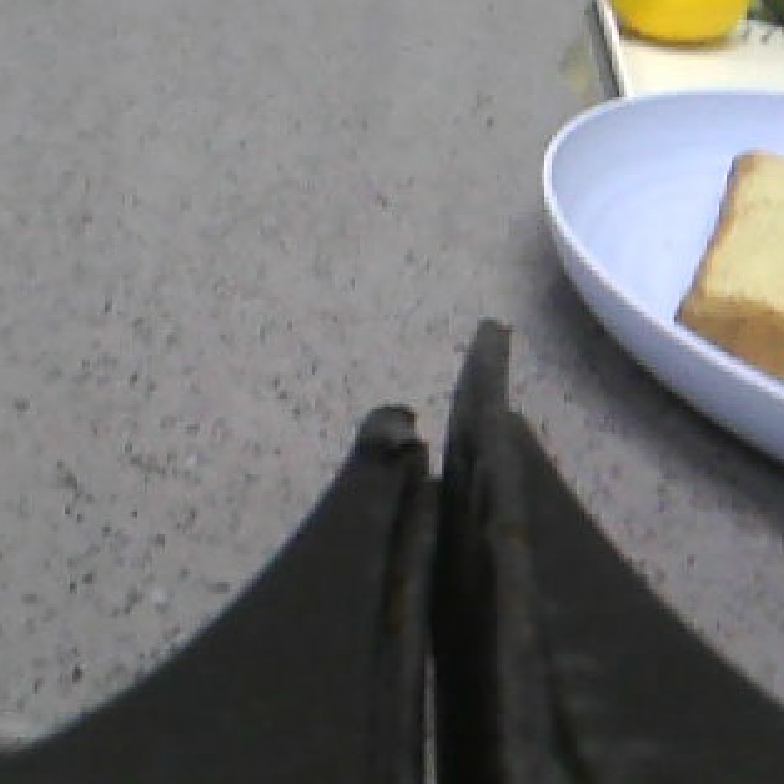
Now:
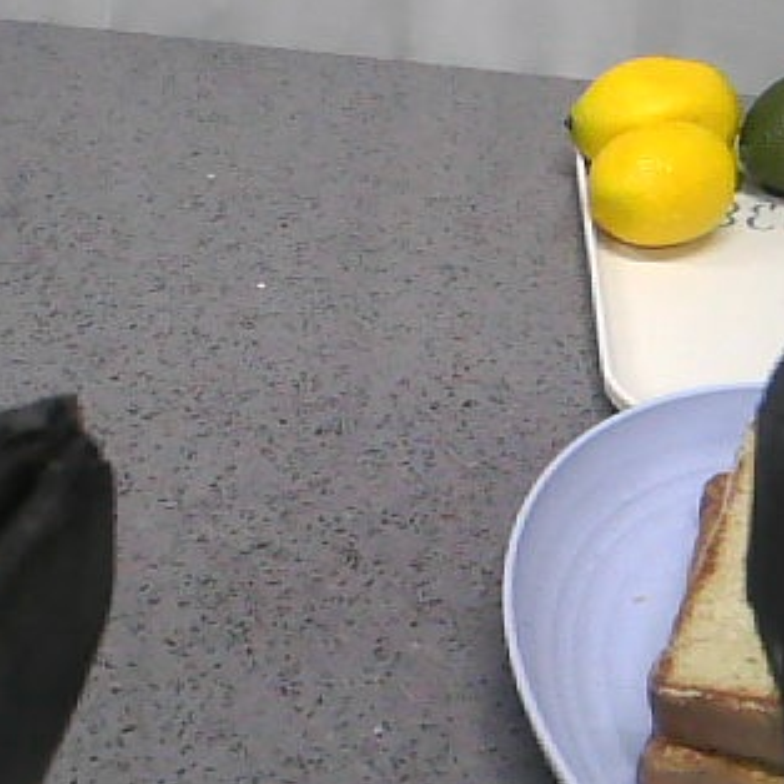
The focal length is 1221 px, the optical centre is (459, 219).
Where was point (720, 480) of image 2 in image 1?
[749, 156]
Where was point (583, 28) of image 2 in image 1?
out of view
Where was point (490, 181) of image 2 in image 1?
out of view
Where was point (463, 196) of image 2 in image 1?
out of view
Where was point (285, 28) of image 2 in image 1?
out of view
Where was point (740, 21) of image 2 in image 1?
out of view
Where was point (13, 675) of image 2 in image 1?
on the gripper
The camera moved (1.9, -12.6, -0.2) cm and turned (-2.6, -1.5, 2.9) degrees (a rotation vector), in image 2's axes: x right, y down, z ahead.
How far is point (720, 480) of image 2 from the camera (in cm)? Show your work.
Same point in image 1: (749, 156)
Lens distortion: small
Without the rotation = (749, 156) rotated by (2.6, 1.5, -2.9) degrees = (779, 84)
Parallax in y = 84 - 480 = -396 px
Pixels from centre = 84 - 219 = -135 px
Depth = (focal length * move down - pixels from centre * move ahead) / parallax = (1221 * (-12.6) - (-135) * (-0.2)) / (-396) = (-15384.6 - 27) / (-396) = -15411.6 / (-396) = 38.9 cm
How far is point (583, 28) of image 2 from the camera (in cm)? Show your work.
Same point in image 1: out of view, so can't triangulate
Depth ≈ 75.1 cm
